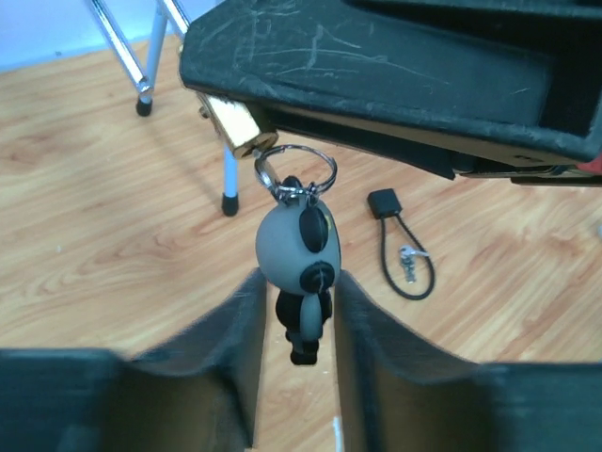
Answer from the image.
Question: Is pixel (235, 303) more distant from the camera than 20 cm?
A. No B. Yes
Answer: A

